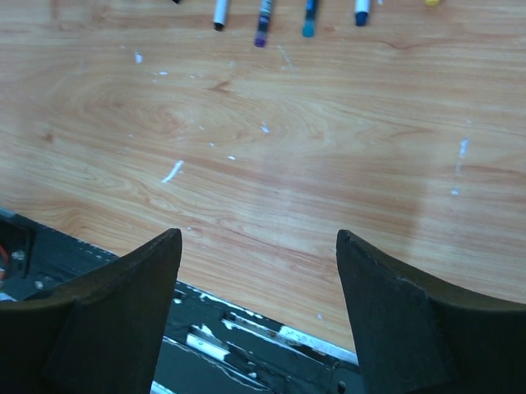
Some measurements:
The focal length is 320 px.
Were the wrist camera rolled upside down about its lens axis, would the white pen at (x=218, y=16) show up to the right or left of the small black cap at (x=362, y=16)?
[A] right [B] left
=> A
On a mirror-reversed display of this view, which side of the small black cap at (x=362, y=16) would the white pen at (x=218, y=16) show up on, left or right?
[A] right [B] left
=> A
